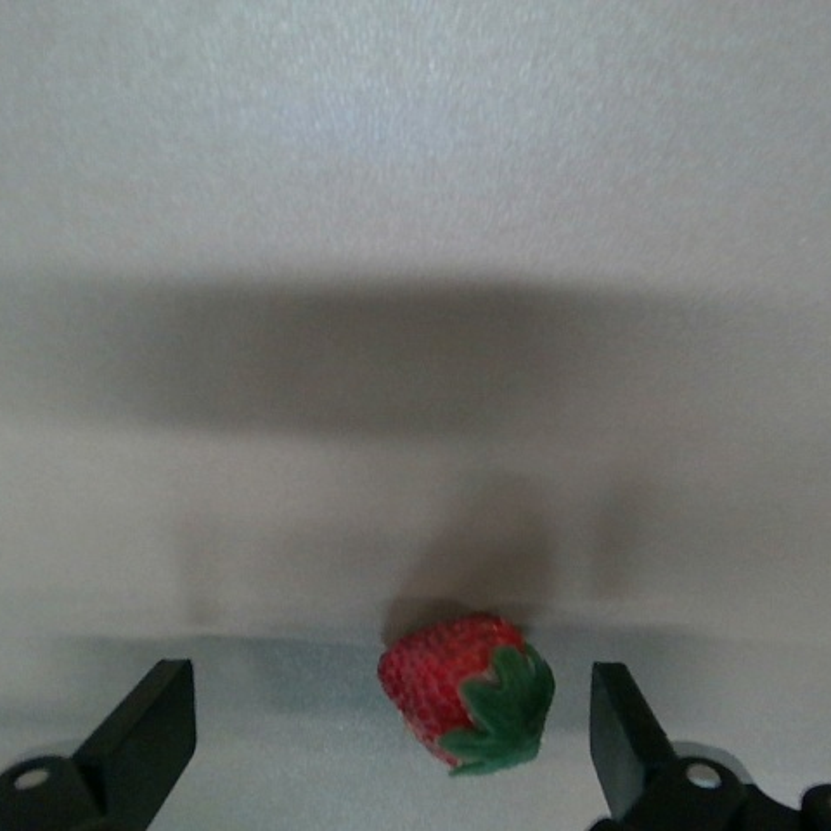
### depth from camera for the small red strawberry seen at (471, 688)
About 135 mm.

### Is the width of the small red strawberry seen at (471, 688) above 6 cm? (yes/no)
No

